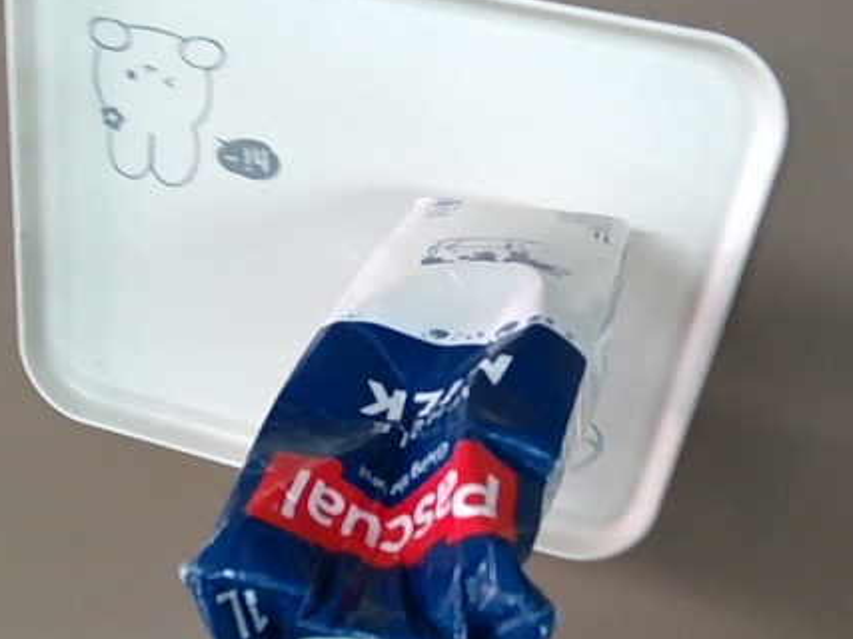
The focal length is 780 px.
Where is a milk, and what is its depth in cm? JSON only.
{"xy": [438, 474], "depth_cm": 13.3}
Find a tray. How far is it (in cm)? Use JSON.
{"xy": [200, 294], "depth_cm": 35.4}
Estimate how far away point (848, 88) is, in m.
0.271
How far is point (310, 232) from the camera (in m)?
0.332
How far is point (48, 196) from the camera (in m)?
0.350
